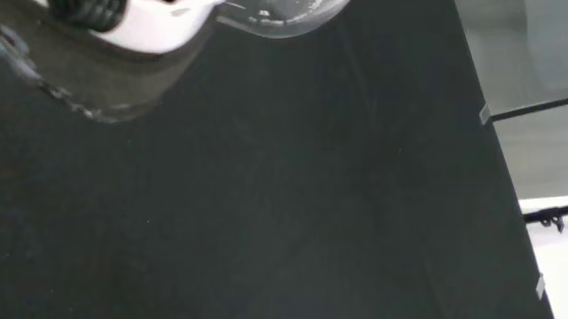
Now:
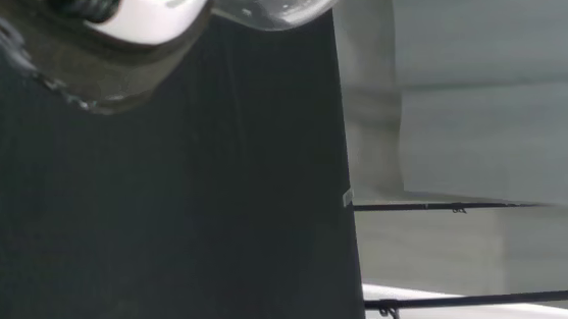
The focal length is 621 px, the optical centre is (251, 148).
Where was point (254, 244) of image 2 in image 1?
[395, 185]
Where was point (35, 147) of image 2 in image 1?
[164, 142]
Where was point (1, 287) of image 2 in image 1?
[166, 280]
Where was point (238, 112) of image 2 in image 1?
[350, 56]
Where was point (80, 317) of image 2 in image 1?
[242, 292]
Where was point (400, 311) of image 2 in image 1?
[563, 218]
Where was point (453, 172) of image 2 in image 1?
out of view
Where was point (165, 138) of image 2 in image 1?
[283, 101]
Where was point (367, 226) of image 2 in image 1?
[511, 135]
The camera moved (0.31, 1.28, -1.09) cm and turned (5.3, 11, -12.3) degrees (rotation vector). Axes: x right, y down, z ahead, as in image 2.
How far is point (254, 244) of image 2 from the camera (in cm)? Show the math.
Match in image 1: (395, 185)
Lens distortion: small
Without the rotation = (395, 185) rotated by (-5.3, -11, 12.3) degrees = (258, 258)
Shift in y = 258 - 244 = 14 px
Pixels from centre = 258 - 148 = 110 px
Depth = (focal length * move down - pixels from centre * move ahead) / shift = (621 * 1.28 - 110 * (-1.09)) / 14 = (794.88 - (-119.9)) / 14 = 914.78 / 14 = 65.3 cm
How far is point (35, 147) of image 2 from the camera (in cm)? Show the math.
Match in image 1: (164, 142)
Lens distortion: small
Without the rotation = (164, 142) rotated by (-5.3, -11, 12.3) degrees = (35, 168)
Shift in y = 168 - 147 = 21 px
Pixels from centre = 168 - 148 = 20 px
Depth = (focal length * move down - pixels from centre * move ahead) / shift = (621 * 1.28 - 20 * (-1.09)) / 21 = (794.88 - (-21.8)) / 21 = 816.68 / 21 = 38.9 cm
